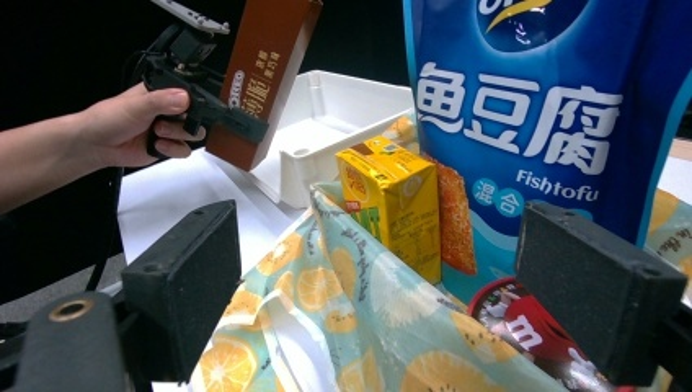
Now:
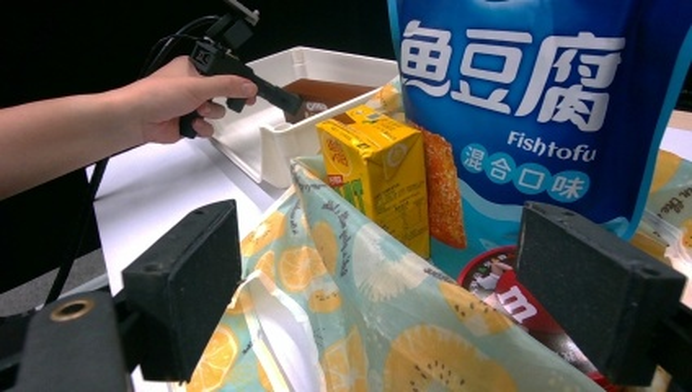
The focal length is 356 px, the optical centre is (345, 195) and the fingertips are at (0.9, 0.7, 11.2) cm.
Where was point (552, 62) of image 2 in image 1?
[557, 110]
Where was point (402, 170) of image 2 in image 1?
[416, 200]
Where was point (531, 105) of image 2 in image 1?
[538, 147]
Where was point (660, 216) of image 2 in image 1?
[659, 253]
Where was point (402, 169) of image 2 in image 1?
[416, 198]
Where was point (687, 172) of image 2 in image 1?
[684, 213]
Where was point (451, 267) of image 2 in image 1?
[461, 291]
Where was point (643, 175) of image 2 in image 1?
[642, 215]
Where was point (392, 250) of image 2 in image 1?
[407, 279]
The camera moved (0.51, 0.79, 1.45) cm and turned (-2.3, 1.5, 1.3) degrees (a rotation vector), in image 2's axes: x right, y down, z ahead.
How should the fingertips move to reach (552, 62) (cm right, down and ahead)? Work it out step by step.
Same point in image 1: (557, 110)
Lens distortion: small
Without the rotation = (557, 110) rotated by (2.3, -1.5, -1.3) degrees = (545, 91)
Disparity in y = 91 − 62 = 29 px
Pixels from centre = 91 − 195 = -104 px
Depth = (focal length × move down − pixels from centre × move ahead) / disparity = (356 × 0.79 − (-104) × 1.45) / 29 = (281.24 − (-150.8)) / 29 = 432.04 / 29 = 14.9 cm
Right of the camera = (x − centre x) × depth / focal length = (552 − 345) × 14.9 / 356 = 8.7 cm
Down from the camera = (y − centre y) × depth / focal length = (62 − 195) × 14.9 / 356 = -5.6 cm
Offset = (right, down, depth) − fingertips = (8.7, -5.6, 14.9) − (0.9, 0.7, 11.2) = (7.8, -6.3, 3.7) cm
Would closing now pinch that exact spot? no
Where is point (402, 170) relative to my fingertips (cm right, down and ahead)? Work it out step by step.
Same point in image 1: (416, 200)
Lens distortion: small
Without the rotation = (416, 200) rotated by (2.3, -1.5, -1.3) degrees = (406, 184)
Disparity in y = 184 − 170 = 14 px
Pixels from centre = 184 − 195 = -11 px
Depth = (focal length × move down − pixels from centre × move ahead) / disparity = (356 × 0.79 − (-11) × 1.45) / 14 = (281.24 − (-15.95)) / 14 = 297.19 / 14 = 21.2 cm
Right of the camera = (x − centre x) × depth / focal length = (402 − 345) × 21.2 / 356 = 3.4 cm
Down from the camera = (y − centre y) × depth / focal length = (170 − 195) × 21.2 / 356 = -1.5 cm
Offset = (right, down, depth) − fingertips = (3.4, -1.5, 21.2) − (0.9, 0.7, 11.2) = (2.5, -2.2, 10.0) cm
Would closing now pinch that exact spot? no
